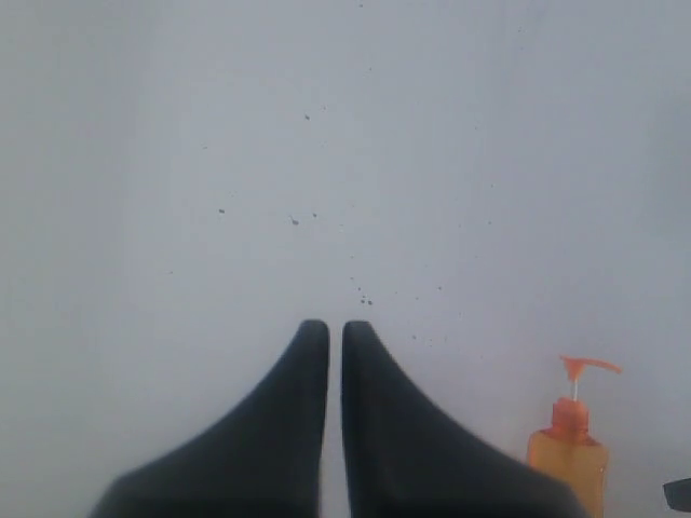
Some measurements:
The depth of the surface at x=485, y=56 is 0.69 m.
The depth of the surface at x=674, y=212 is 0.69 m.
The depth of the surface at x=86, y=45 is 0.64 m.
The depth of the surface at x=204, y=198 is 0.64 m.
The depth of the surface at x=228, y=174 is 0.65 m.
